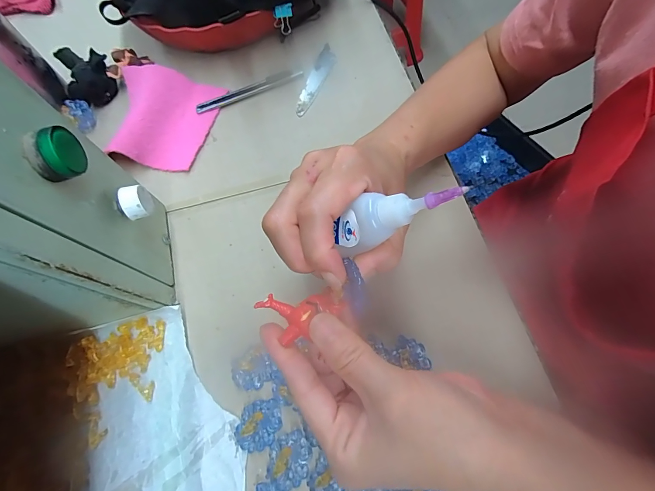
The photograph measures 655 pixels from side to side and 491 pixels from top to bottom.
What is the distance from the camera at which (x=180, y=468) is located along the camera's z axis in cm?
24.4

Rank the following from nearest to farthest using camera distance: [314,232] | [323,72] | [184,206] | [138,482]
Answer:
[314,232] → [138,482] → [184,206] → [323,72]

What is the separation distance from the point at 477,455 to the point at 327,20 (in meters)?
0.463

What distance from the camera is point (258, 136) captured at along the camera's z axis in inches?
14.55

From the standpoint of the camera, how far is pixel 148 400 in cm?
26.2

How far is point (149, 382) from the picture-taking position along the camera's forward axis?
0.878 ft

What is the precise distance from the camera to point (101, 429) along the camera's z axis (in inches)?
9.98

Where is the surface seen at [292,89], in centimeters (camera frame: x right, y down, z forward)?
(-3.9, -17.5, 38.5)

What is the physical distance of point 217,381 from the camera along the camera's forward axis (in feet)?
0.924

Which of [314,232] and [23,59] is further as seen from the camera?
[23,59]

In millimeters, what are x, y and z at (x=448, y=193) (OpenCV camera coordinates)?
(54, -23, 154)

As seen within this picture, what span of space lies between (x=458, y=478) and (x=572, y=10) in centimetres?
30.4

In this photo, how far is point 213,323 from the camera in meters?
0.296

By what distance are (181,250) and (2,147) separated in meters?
0.166

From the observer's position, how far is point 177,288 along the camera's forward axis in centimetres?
31.2

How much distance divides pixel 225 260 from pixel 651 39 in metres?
0.325

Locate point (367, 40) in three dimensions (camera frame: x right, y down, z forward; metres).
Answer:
(0.047, -0.242, 0.406)

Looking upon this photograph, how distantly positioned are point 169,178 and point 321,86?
0.192 metres

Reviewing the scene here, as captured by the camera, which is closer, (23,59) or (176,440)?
(176,440)

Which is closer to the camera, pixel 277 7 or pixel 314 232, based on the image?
pixel 314 232

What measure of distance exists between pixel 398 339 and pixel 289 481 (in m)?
0.131

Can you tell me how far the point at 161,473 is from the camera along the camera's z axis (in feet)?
0.800

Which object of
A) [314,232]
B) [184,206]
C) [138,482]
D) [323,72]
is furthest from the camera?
[323,72]
